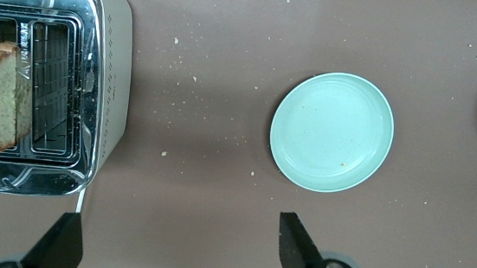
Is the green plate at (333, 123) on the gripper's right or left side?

Right!

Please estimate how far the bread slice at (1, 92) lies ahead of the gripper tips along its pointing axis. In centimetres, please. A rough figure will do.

About 15 centimetres along the axis.

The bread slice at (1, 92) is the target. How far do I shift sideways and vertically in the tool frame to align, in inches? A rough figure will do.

Go 7 inches left and 2 inches up.

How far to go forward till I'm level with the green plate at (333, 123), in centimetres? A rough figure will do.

About 38 centimetres along the axis.

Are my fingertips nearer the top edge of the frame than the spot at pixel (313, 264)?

Yes.

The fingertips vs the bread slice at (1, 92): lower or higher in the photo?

The fingertips are lower in the photo.

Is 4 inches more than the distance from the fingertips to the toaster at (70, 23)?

No.

